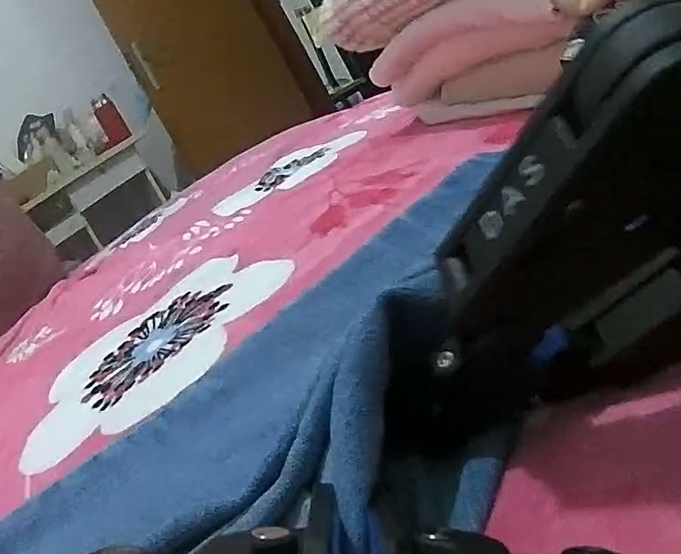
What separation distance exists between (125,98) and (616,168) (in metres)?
2.437

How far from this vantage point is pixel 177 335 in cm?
49.5

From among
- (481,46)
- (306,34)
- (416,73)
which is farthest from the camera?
(306,34)

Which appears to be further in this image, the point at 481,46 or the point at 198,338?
the point at 481,46

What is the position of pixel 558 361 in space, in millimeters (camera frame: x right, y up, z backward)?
(61, -23, -184)

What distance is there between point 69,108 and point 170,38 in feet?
1.548

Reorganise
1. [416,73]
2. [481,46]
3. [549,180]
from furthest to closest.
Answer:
[416,73] > [481,46] > [549,180]

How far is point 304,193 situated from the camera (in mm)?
692

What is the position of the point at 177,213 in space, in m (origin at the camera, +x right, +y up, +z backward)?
(-0.268, 0.107, -1.103)

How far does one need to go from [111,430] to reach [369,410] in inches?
11.21

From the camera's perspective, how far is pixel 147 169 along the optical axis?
91.19 inches

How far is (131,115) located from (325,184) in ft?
6.118

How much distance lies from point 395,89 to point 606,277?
623 mm

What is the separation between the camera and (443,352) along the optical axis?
17.5 cm

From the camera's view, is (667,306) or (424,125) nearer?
(667,306)

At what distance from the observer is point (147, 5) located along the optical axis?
2.314 m

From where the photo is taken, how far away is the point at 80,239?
219.8 centimetres

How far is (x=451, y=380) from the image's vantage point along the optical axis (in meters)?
0.172

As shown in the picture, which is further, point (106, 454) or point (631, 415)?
point (106, 454)

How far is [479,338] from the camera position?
0.529 feet

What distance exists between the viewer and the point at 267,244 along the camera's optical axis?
58.4 centimetres

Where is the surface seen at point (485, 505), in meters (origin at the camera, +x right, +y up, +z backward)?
(0.038, -0.059, -0.167)

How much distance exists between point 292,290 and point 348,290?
0.454ft
